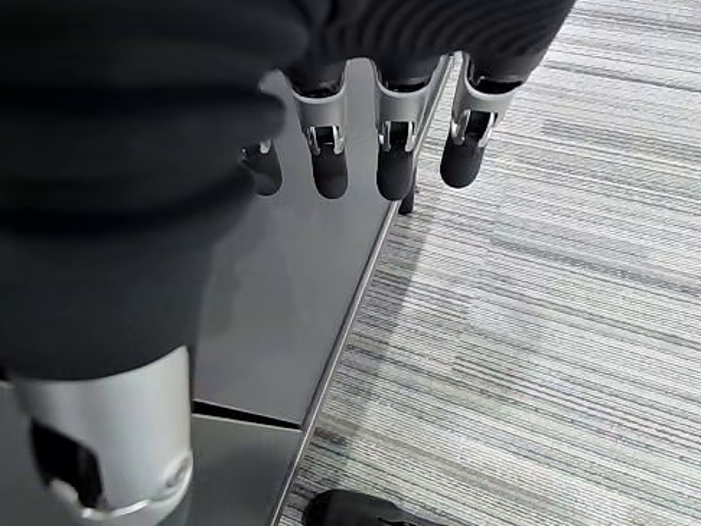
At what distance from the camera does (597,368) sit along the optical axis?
21.61 inches

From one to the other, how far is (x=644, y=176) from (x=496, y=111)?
0.648m

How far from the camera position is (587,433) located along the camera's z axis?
0.521 m

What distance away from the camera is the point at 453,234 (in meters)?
0.659

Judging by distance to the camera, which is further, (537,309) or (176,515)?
(537,309)

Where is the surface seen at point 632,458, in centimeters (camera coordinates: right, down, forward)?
(31.9, 22.2, 50.3)

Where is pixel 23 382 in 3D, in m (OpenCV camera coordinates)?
(-0.045, 0.017, 0.063)

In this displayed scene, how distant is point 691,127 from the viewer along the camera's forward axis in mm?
684

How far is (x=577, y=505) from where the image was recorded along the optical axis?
49.2cm

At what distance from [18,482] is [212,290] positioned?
8.5 centimetres

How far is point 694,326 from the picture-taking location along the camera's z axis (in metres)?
0.554

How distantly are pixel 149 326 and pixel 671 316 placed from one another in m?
0.657

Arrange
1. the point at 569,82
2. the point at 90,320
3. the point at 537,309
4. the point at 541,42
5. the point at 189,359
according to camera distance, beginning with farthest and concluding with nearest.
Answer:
1. the point at 569,82
2. the point at 537,309
3. the point at 189,359
4. the point at 541,42
5. the point at 90,320

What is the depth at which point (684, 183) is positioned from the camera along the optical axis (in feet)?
2.112

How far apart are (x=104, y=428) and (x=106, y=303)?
24mm

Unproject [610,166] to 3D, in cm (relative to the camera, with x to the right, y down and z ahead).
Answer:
(37.9, -13.9, 67.8)

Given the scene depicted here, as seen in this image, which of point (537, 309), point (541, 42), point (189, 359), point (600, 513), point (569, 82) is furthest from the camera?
point (569, 82)

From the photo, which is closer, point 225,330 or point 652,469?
point 225,330

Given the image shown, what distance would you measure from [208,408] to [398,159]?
13.0 cm

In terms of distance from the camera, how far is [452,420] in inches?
21.50

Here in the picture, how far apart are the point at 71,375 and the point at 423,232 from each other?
622 mm

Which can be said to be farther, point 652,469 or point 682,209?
point 682,209

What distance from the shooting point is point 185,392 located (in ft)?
0.278
